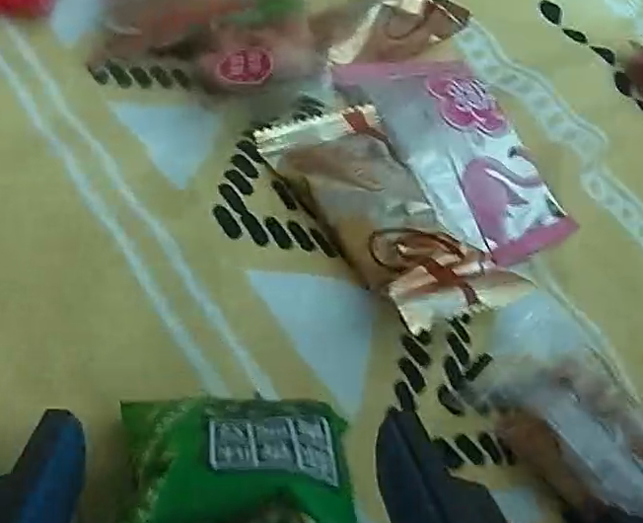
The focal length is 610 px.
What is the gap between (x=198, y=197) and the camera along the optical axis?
0.16m

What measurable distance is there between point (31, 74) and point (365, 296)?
123mm

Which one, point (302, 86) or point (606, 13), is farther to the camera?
point (606, 13)

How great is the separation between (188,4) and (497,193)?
0.380ft

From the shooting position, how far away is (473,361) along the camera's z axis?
16.2 centimetres

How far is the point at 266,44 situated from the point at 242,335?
92 mm

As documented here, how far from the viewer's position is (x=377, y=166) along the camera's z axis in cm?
17.9

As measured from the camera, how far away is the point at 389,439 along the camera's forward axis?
10.8 cm

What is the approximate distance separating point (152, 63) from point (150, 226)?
0.06 meters

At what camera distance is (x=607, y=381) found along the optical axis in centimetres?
16.8

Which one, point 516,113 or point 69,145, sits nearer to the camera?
point 69,145

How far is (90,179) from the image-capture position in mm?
155

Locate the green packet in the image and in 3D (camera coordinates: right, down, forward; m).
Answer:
[234, 483], at (-0.013, 0.034, 0.089)

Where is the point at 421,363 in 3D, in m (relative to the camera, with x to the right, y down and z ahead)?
(0.027, 0.026, 0.157)

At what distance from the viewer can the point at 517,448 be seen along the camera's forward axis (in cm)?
15.0

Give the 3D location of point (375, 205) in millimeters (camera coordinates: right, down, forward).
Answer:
(15, -16, 170)

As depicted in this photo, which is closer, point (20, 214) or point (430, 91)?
point (20, 214)

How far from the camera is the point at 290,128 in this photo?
0.18 m
